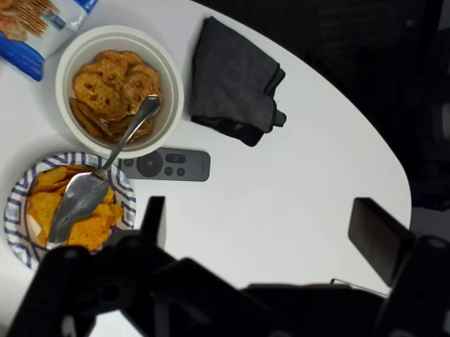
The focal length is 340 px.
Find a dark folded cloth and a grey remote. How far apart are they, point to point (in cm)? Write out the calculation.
Dark folded cloth: pixel (236, 84), depth ≈ 51.0 cm
Grey remote: pixel (180, 165), depth ≈ 50.2 cm
Offset in the image plane ≈ 14.6 cm
Depth offset = 51.0 − 50.2 = 0.8 cm
Straight-line distance = √(offset in the image plane² + depth offset²) = √(14.6² + 0.8²) = 14.6 cm
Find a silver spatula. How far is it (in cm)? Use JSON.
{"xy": [81, 198], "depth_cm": 42.3}
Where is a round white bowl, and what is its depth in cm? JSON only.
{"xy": [174, 89], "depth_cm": 44.2}
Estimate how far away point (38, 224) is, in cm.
41.5
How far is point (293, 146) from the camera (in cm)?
61.0
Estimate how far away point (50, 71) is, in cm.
42.0
